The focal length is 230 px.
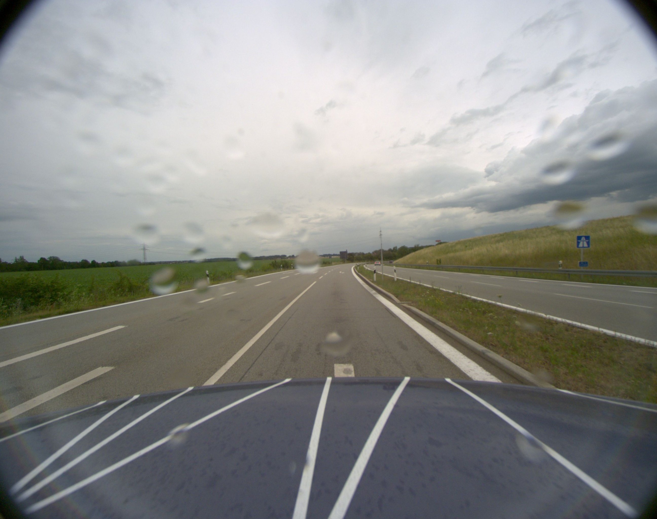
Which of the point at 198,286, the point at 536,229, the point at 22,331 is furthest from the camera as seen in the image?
the point at 536,229

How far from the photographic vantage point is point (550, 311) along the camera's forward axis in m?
6.81

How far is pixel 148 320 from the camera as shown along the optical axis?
667 centimetres

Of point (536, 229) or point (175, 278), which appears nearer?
point (175, 278)

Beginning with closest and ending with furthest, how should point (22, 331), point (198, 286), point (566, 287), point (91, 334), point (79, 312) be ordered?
1. point (91, 334)
2. point (22, 331)
3. point (79, 312)
4. point (566, 287)
5. point (198, 286)

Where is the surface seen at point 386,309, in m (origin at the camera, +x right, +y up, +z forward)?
(1.87, -1.55, 7.62)

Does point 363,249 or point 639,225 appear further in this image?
point 639,225

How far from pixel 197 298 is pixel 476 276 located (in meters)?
21.1

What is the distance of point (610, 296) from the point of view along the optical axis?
9196 millimetres

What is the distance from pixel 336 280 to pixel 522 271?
14.9 metres

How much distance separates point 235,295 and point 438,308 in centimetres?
898

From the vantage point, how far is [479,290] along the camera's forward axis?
37.9ft

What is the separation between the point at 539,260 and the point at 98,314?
33.4 metres

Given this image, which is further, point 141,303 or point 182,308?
point 141,303

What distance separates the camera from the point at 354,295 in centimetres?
1065

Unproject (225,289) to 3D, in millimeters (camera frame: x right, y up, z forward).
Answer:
(-6344, -1652, 14112)

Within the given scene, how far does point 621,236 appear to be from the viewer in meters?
22.9

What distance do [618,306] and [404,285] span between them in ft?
25.5

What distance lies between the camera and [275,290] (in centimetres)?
1310

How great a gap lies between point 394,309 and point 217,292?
33.5ft

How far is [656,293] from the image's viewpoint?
9.67m

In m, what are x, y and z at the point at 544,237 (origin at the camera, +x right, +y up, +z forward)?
(30.65, 3.47, 32.99)

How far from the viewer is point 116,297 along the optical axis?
36.1 ft
